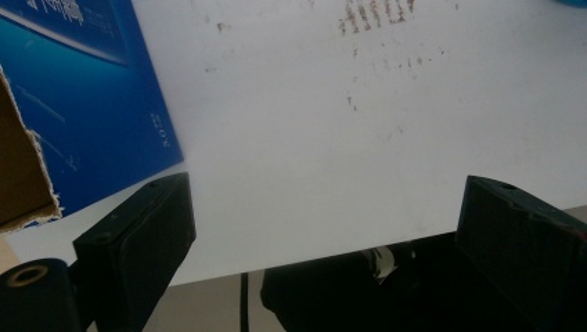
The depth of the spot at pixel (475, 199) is 8.8 centimeters.
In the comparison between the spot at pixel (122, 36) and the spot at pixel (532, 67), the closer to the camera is the spot at pixel (122, 36).
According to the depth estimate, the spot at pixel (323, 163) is 31.6 centimeters from the camera.
